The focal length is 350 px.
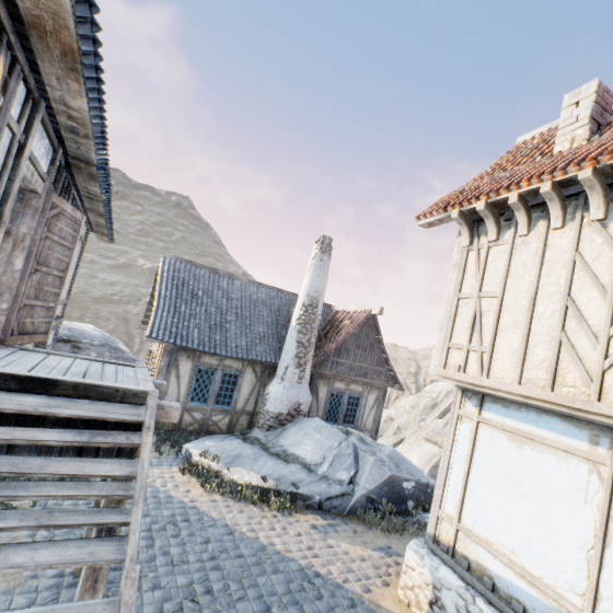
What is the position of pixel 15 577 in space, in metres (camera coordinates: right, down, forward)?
(-3.97, 3.72, 4.89)

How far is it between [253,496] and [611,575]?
22.1 ft

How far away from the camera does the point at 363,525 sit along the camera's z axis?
27.6 ft

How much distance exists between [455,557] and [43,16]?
8070mm

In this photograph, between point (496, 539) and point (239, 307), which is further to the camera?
point (239, 307)

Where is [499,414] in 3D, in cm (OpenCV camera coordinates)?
(315, 176, 550)

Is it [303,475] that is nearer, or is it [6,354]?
[6,354]

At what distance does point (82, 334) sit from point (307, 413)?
8814mm

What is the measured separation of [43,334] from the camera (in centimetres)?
583

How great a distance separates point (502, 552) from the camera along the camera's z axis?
4881mm

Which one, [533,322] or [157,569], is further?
[157,569]

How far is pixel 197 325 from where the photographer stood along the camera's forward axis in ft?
39.9

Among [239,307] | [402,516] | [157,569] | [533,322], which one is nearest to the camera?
[533,322]

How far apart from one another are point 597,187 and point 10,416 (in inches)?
279

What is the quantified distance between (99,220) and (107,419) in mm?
6914

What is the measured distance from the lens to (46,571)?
16.7 ft

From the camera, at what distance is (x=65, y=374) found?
4.13m

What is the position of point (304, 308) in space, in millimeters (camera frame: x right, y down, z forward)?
(-34, 82, 12731)

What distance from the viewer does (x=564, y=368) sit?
14.0ft

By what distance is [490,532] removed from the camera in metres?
5.12

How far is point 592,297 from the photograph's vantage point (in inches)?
165

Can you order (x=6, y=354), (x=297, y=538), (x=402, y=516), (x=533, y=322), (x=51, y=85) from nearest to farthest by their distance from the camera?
(x=51, y=85) < (x=6, y=354) < (x=533, y=322) < (x=297, y=538) < (x=402, y=516)

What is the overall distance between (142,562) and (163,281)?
29.4 ft
